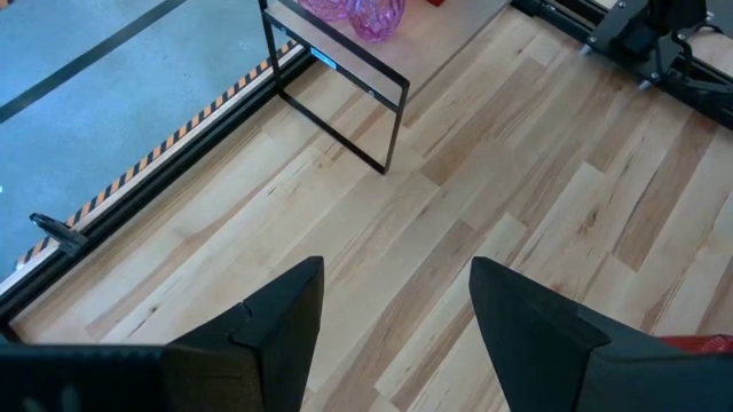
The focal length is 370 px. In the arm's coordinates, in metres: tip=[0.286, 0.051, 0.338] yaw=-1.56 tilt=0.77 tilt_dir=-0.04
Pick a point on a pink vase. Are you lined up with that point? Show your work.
Pink vase: at (375, 17)
Going straight down, the gripper lands at: (364, 349)
Gap right in the image ≈ 0.005 m
Gap up in the image ≈ 0.307 m
Image right, in the arm's axes = (cos(yaw), sin(yaw)) = (cos(-1.56), sin(-1.56)) = (0.011, -1.000)
Image up, in the arm's axes = (-sin(yaw), cos(yaw)) = (1.000, 0.011)
Move = gap right * image right + gap up * image up = 0.005 * (0.011, -1.000) + 0.307 * (1.000, 0.011) = (0.307, -0.002) m
Goal = tip + move = (0.286, 0.051) + (0.307, -0.002) = (0.593, 0.049) m
Distance to move = sqrt(0.307^2 + (-0.002)^2) = 0.307 m
Lined up (within 0.02 m)? 0.307 >= 0.02, so no
